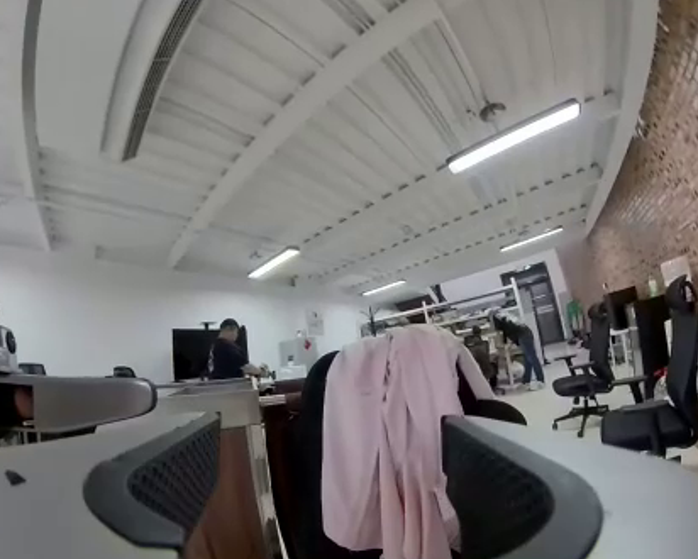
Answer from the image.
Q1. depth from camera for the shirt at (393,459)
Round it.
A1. The shirt at (393,459) is at a depth of 0.4m.

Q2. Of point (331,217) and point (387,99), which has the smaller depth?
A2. Between point (331,217) and point (387,99), the lens is nearest to point (387,99).

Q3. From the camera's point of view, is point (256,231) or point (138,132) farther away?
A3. Of point (138,132) and point (256,231), the more remote from the camera is point (256,231).

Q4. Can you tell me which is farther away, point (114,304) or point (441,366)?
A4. Depth comparison of point (114,304) and point (441,366): the farther is point (114,304).

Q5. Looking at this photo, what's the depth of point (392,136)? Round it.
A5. The estimated depth of point (392,136) from the camera is 2.2m.

